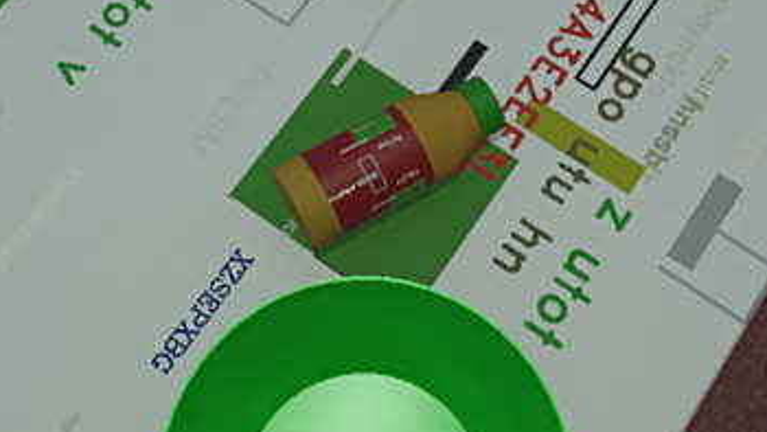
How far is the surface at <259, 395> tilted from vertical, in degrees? 14 deg
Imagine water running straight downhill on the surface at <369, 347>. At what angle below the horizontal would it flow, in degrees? 76 deg
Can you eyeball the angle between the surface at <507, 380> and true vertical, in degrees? 9 deg
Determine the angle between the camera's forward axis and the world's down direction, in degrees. 16 deg
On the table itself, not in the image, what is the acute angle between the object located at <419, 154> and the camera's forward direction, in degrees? 55 deg
